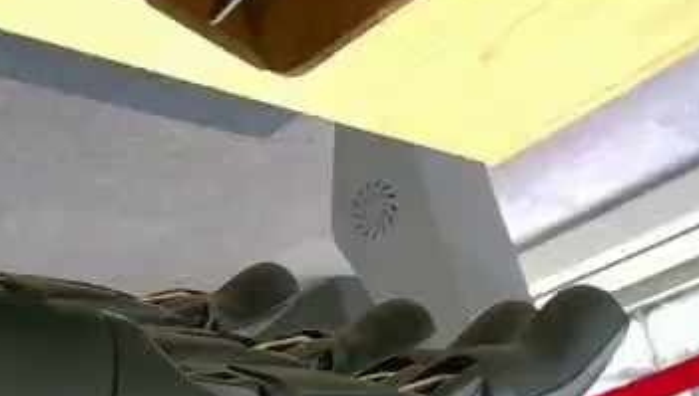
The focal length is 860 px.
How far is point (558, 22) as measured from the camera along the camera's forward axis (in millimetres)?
456

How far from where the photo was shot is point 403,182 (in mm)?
1390

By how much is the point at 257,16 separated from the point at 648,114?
2495mm

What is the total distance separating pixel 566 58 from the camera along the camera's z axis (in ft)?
1.640

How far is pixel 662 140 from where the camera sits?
275.0cm

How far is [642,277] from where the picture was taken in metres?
3.433

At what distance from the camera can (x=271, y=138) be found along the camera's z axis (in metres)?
2.382

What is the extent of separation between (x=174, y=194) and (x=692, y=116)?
5.225 feet

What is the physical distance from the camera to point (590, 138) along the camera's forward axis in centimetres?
257.5

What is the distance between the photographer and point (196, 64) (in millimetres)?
420

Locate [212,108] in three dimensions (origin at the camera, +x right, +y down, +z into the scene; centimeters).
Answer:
(-34.1, -22.6, 215.8)

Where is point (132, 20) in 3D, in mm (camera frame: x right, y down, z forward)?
(-95, -78, 378)

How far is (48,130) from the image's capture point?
2080mm

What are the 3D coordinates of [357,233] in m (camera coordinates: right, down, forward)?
(0.015, 0.057, 1.446)

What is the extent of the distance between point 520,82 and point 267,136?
74.34 inches
